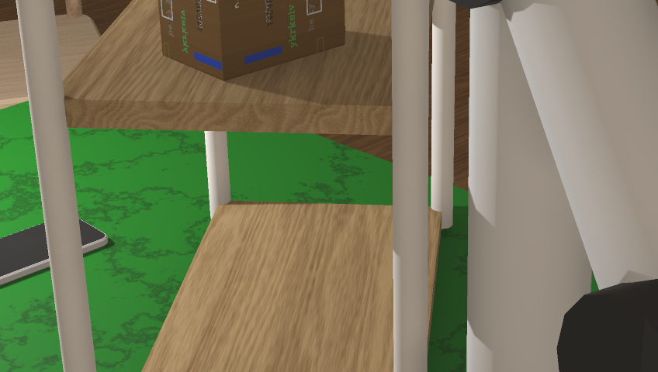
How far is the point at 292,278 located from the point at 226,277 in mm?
57

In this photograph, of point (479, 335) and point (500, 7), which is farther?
point (479, 335)

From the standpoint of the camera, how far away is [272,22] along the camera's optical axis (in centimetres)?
81.4

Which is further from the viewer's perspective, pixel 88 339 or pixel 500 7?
pixel 88 339

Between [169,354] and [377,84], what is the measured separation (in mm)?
347

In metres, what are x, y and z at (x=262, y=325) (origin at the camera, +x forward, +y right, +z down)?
(1.073, -0.053, 0.112)

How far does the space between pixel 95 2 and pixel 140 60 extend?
3.344 m

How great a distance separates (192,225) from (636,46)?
74.8 cm

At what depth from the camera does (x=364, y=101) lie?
76.7cm

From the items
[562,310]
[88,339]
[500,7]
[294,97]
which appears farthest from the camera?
[88,339]

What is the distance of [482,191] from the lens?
69.9 centimetres

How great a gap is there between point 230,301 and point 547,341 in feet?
1.449

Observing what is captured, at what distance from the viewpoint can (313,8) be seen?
83.1 centimetres

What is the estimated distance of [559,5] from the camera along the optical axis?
1.976 feet

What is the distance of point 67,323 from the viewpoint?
837 millimetres

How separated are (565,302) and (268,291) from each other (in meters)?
0.449

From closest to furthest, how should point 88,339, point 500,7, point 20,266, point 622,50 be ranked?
1. point 622,50
2. point 500,7
3. point 88,339
4. point 20,266

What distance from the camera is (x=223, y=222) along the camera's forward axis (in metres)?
1.246

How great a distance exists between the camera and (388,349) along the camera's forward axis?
1035mm

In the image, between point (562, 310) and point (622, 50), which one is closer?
point (622, 50)

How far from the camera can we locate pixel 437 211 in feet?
4.113

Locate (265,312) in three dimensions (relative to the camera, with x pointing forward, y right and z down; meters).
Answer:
(1.092, -0.052, 0.104)

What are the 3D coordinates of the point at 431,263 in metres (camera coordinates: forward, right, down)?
(1.161, 0.089, 0.068)
